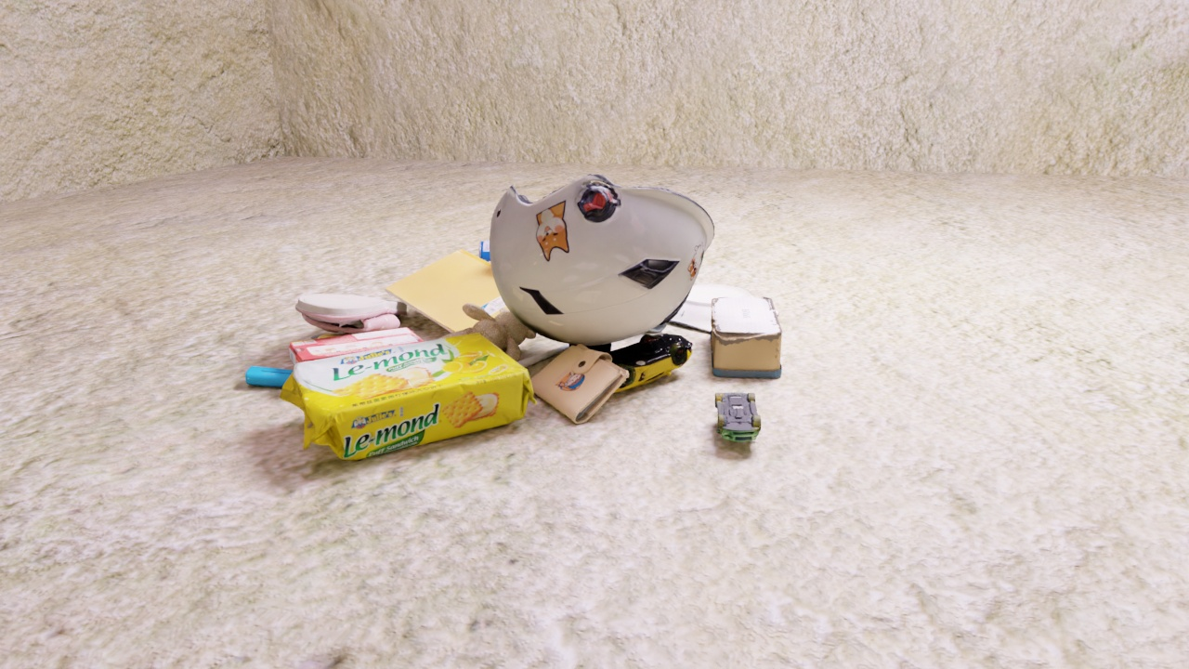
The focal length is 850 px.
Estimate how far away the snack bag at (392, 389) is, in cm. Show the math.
Opposite edges: (304, 415), (530, 376)
Physical size ≈ 24.3 cm
Size in the image = √((530 - 304)² + (415 - 376)²) = 229 px
Depth = focal length × physical size / size in the image = 850 × 24.3 / 229 = 90.2 cm
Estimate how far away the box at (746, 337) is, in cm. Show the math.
Opposite edges: (746, 296), (746, 378)
Physical size ≈ 10.5 cm
Size in the image = 378 - 296 = 82 px
Depth = focal length × physical size / size in the image = 850 × 10.5 / 82 = 108.8 cm
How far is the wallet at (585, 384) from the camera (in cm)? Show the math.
Opposite edges: (608, 353), (556, 409)
Physical size ≈ 8.6 cm
Size in the image = √((608 - 556)² + (409 - 353)²) = 76 px
Depth = focal length × physical size / size in the image = 850 × 8.6 / 76 = 96.2 cm
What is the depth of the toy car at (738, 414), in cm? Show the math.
Opposite edges: (738, 392), (738, 441)
Physical size ≈ 5.0 cm
Size in the image = 441 - 392 = 49 px
Depth = focal length × physical size / size in the image = 850 × 5.0 / 49 = 86.7 cm
